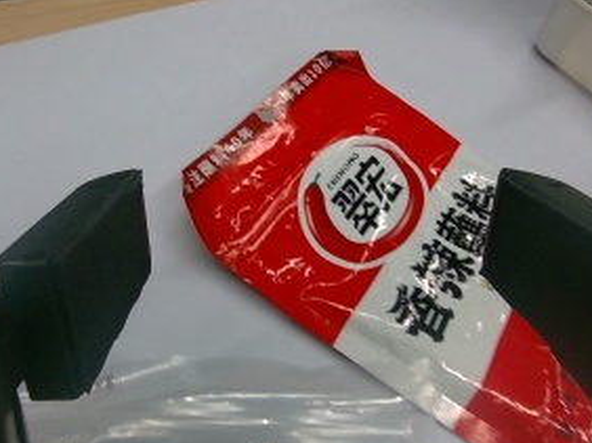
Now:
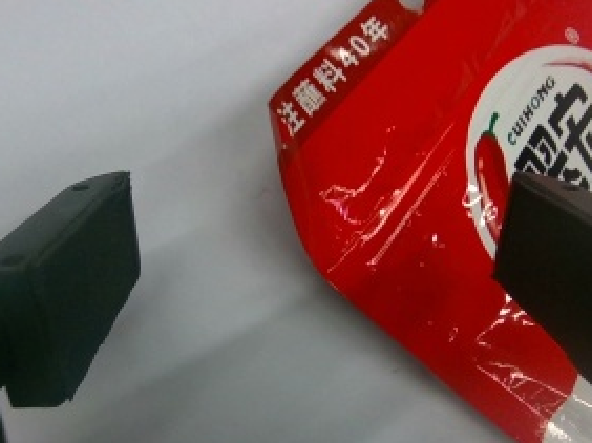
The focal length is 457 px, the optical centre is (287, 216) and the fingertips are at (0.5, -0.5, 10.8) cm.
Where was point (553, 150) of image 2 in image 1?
[357, 191]
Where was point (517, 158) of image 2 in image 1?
[333, 196]
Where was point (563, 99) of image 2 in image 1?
[364, 164]
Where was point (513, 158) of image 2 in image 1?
[330, 196]
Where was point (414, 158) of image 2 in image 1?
[269, 197]
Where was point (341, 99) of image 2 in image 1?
[224, 169]
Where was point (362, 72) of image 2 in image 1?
[237, 155]
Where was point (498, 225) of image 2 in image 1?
[317, 230]
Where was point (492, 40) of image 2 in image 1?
[317, 135]
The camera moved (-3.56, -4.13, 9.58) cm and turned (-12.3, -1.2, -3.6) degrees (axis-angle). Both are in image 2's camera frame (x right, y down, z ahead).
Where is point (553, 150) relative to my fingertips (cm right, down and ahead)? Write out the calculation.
Same point in image 1: (357, 191)
Lens distortion: small
Without the rotation = (357, 191) rotated by (12.3, 1.2, 3.6) degrees = (374, 95)
Disparity in x = 374 - 553 = -179 px
Pixels from centre = 374 - 287 = 87 px
Depth = (focal length * move right - pixels from centre * move ahead) / disparity = (457 * (-3.56) - 87 * 9.58) / (-179) = (-1626.92 - 833.46) / (-179) = -2460.38 / (-179) = 13.7 cm
Right of the camera = (x - centre x) * depth / focal length = (553 - 287) * 13.7 / 457 = 8.0 cm
Down from the camera = (y - centre y) * depth / focal length = (150 - 216) * 13.7 / 457 = -2.0 cm
Offset = (right, down, depth) - fingertips = (8.0, -2.0, 13.7) - (0.5, -0.5, 10.8) = (7.5, -1.5, 2.9) cm
Is that point where the fingertips would close? no
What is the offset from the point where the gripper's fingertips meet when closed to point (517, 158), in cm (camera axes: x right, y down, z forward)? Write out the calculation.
Same point in image 1: (333, 196)
Lens distortion: small
Without the rotation = (333, 196) rotated by (12.3, 1.2, 3.6) degrees = (349, 98)
Disparity in x = 349 - 517 = -168 px
Pixels from centre = 349 - 287 = 62 px
Depth = (focal length * move right - pixels from centre * move ahead) / disparity = (457 * (-3.56) - 62 * 9.58) / (-168) = (-1626.92 - 593.96) / (-168) = -2220.88 / (-168) = 13.2 cm
Right of the camera = (x - centre x) * depth / focal length = (517 - 287) * 13.2 / 457 = 6.6 cm
Down from the camera = (y - centre y) * depth / focal length = (158 - 216) * 13.2 / 457 = -1.7 cm
Offset = (right, down, depth) - fingertips = (6.6, -1.7, 13.2) - (0.5, -0.5, 10.8) = (6.1, -1.2, 2.4) cm
Is that point where the fingertips would close? no
